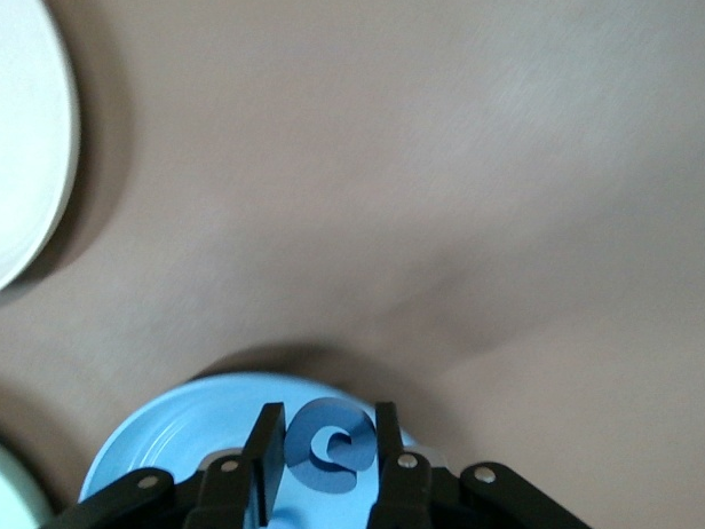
What is the distance between the blue letter seen at [329, 451] and the spot at [167, 199], measured point to point?
a. 11 inches
b. 6 inches
b.
Based on this photo, what's the distance between the spot at [129, 163] and the spot at [681, 350]?
a. 7 inches
b. 11 inches
b.
what depth is the blue letter seen at [329, 451] at
a. 11 inches
b. 6 inches
b.
Guess how far the spot at [129, 163] is from the lens.
a. 16 inches
b. 9 inches
b.
The spot at [444, 350] is how far from the camera?
a. 5 inches
b. 9 inches
b.
